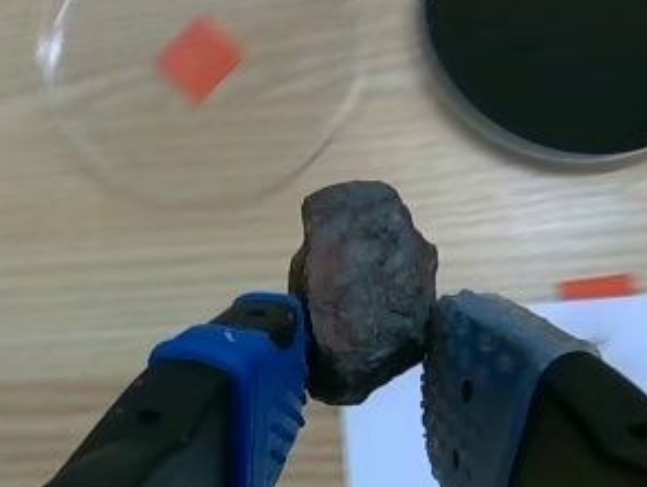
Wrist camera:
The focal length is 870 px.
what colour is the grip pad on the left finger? bright blue
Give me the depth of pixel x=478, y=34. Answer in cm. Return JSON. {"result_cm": 24}
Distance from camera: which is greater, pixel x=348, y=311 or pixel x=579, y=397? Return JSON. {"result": "pixel x=348, y=311"}
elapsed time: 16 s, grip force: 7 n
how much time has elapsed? 16 seconds
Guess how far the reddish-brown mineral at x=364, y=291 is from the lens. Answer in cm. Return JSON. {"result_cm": 13}
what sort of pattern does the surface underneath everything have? light wood grain
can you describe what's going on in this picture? a two-fingered gripper is holding a rough, dark lump that looks like a rock above a wooden surface. behind it there's a clear round dish or lid, a round black item with a pale rim, and a white sheet. a couple of small orange-red patches are also visible.
